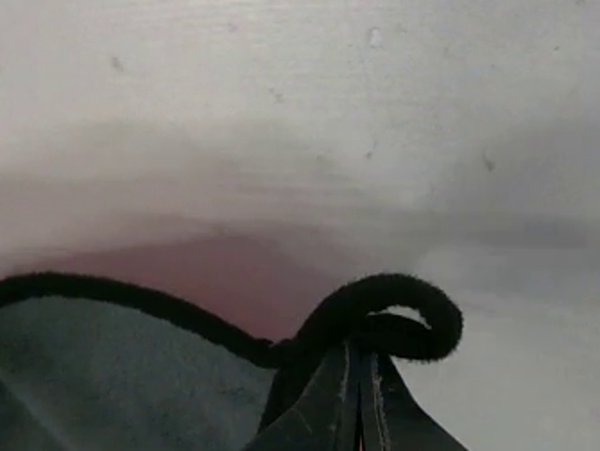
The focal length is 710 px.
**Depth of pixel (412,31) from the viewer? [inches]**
around 6.5 inches

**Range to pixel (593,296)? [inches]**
around 6.5 inches

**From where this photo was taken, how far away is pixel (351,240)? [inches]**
around 7.5 inches

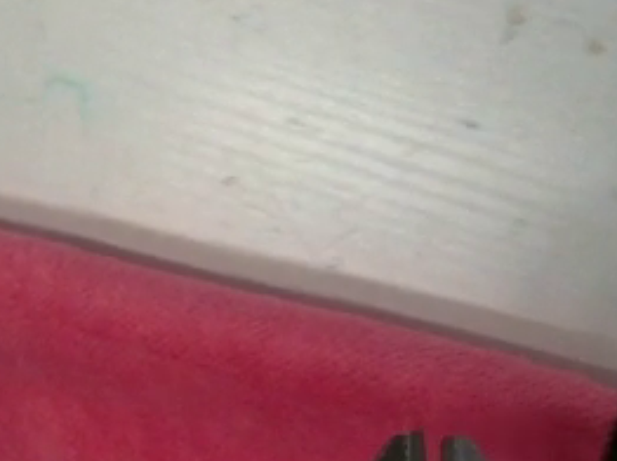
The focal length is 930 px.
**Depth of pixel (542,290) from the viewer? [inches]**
around 6.9 inches

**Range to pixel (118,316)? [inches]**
around 8.2 inches

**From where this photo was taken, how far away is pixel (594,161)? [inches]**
around 6.5 inches

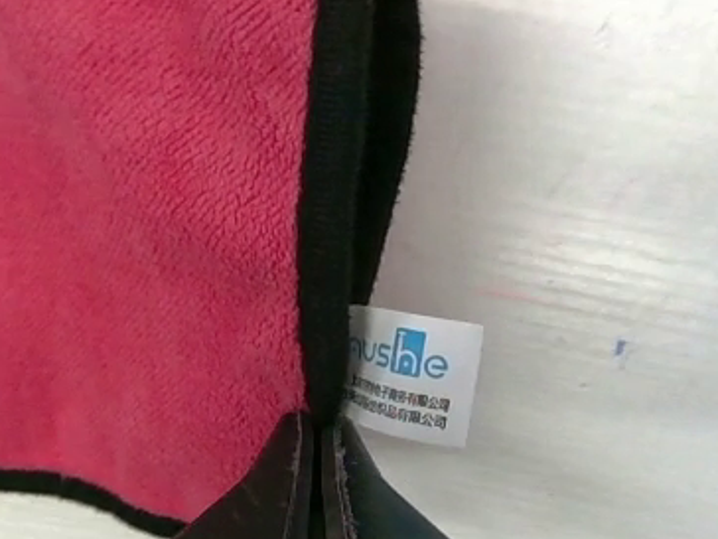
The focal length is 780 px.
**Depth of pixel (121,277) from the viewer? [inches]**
around 6.9 inches

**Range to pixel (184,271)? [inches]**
around 6.4 inches

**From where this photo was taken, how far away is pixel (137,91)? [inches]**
around 6.0 inches

